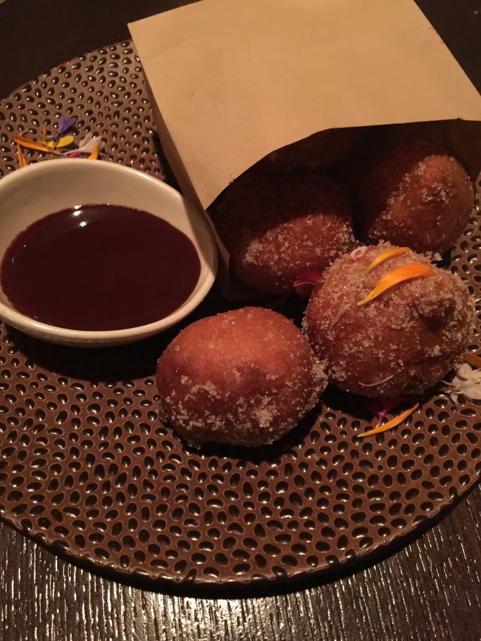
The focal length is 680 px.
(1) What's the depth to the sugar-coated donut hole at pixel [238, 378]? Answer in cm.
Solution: 18.7 cm
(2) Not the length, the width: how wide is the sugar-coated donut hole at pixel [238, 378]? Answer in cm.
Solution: 3.8 cm
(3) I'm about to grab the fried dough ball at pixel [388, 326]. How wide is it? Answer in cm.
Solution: 4.8 cm
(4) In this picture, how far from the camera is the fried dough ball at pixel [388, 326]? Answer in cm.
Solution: 19.1 cm
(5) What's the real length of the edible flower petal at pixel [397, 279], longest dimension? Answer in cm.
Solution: 2.2 cm
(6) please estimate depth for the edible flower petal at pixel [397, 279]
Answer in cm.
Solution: 19.0 cm
